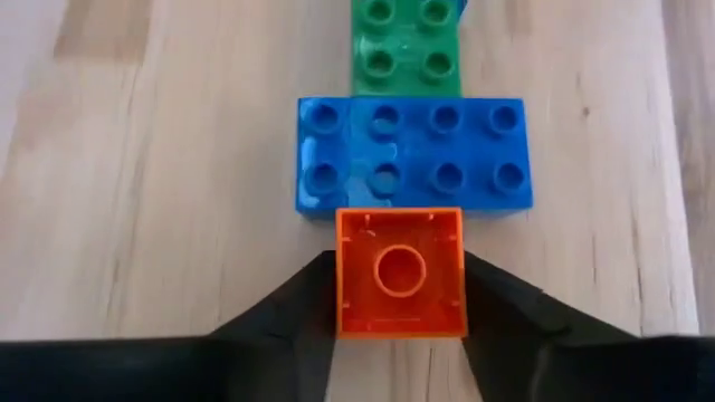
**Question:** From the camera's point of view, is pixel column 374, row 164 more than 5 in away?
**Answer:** No

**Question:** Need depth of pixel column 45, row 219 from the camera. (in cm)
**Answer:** 11.1 cm

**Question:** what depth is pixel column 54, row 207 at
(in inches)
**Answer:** 4.4 in

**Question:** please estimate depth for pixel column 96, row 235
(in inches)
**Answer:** 4.4 in

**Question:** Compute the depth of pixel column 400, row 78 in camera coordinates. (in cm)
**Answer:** 10.2 cm

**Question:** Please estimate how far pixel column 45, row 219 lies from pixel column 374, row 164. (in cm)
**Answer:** 10.4 cm

